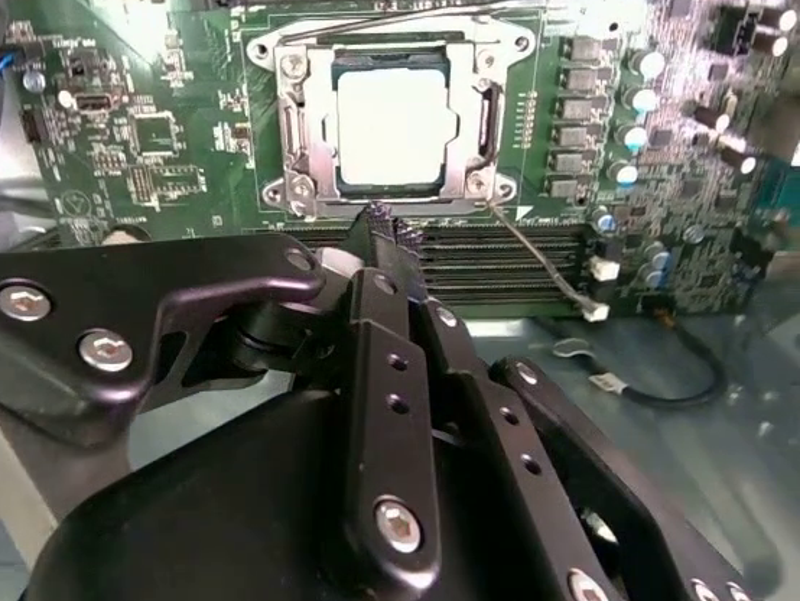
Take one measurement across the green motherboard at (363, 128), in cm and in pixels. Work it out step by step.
Actual size: about 28.1 cm
Opposite edges: (25, 128), (757, 128)
Size in the image = 757 - 25 = 732 px
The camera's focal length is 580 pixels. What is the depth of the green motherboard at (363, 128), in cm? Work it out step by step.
Depth = focal length * actual size / size in the image = 580 * 28.1 / 732 = 22.3 cm
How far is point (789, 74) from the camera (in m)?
0.20
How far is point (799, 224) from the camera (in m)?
0.22
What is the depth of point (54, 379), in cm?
6.5
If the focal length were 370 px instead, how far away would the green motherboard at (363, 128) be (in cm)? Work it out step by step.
Depth = focal length * actual size / size in the image = 370 * 28.1 / 732 = 14.2 cm
